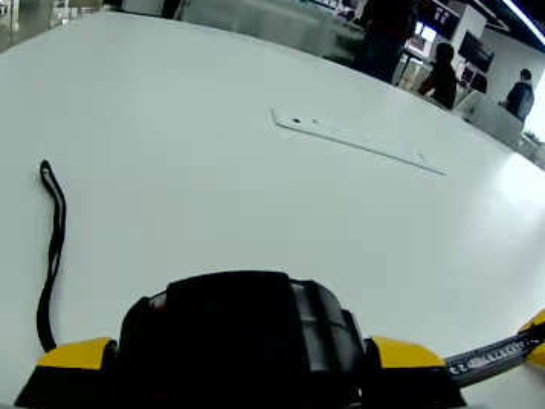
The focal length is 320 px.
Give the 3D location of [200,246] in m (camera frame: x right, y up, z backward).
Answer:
(-0.045, -0.027, -0.200)

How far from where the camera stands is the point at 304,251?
228 millimetres

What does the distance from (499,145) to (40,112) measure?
1.430 metres

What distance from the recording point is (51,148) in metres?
0.218

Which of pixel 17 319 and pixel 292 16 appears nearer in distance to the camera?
pixel 17 319

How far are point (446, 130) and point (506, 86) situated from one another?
243.28 inches

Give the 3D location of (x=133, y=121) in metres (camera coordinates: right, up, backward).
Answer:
(-0.136, 0.082, -0.288)

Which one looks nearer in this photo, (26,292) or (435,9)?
(26,292)

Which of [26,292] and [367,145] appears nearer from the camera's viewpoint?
[26,292]

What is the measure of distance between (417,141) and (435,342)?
1.482 ft

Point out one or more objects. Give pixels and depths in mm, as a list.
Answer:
- case (237,348): 73 mm

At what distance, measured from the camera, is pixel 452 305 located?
233 mm

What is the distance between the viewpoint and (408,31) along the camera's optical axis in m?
2.362

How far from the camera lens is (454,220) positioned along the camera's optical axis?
1.163 feet

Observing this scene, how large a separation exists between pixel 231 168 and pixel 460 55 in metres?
4.238

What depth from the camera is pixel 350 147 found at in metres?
0.410

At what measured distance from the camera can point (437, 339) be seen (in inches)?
7.83

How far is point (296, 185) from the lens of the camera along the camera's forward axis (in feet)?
0.960
